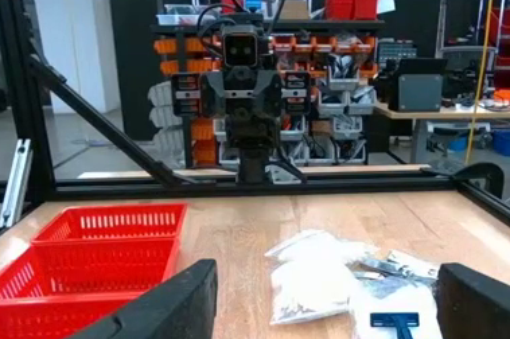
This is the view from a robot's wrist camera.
Input: will need to grip the white packet at pixel (312,281), how wide is it
Give it in cm. Answer in a sentence.
Output: Width-wise, the white packet at pixel (312,281) comes in at 7.7 centimeters.
Input: In three-dimensional space, how far apart are the white packet at pixel (312,281) and the basket at pixel (136,221) in cm? Answer in a sentence.
Output: Between the white packet at pixel (312,281) and the basket at pixel (136,221), the distance is 24.9 centimeters.
